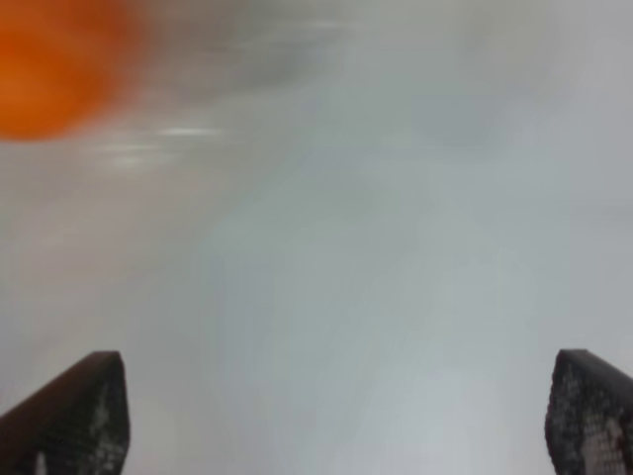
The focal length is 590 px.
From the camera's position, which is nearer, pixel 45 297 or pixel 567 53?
pixel 567 53

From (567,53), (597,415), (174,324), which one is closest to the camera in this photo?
(597,415)

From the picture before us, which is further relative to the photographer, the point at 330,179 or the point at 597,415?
the point at 330,179

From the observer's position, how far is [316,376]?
24.1cm

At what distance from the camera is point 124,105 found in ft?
0.74

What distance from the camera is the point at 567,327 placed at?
0.20 m

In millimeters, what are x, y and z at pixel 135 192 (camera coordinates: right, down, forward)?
(-74, -20, 247)

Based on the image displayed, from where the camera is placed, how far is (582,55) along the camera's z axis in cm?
17.8

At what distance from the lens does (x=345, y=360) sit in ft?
0.77

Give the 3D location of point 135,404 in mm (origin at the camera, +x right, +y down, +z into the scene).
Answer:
(-82, 75, 276)

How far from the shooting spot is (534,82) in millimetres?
185

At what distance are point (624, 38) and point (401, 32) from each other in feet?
0.21

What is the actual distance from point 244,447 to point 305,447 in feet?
0.10

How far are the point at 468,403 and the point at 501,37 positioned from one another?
129 millimetres

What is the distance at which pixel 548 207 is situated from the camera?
0.19m

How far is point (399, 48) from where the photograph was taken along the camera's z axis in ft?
0.64

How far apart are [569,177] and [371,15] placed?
8.2cm
